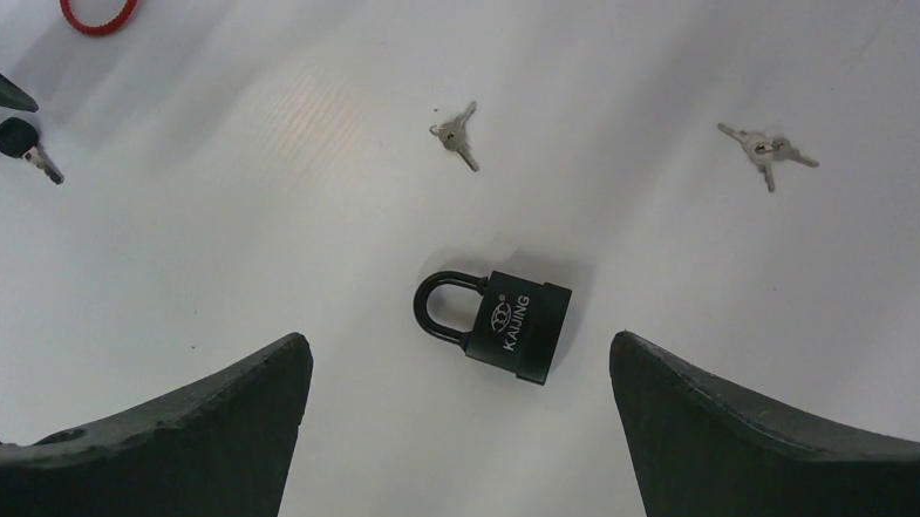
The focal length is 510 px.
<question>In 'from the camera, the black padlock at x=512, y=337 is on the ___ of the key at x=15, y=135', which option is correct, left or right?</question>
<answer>right</answer>
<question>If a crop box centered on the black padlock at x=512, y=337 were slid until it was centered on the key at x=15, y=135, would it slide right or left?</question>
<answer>left</answer>
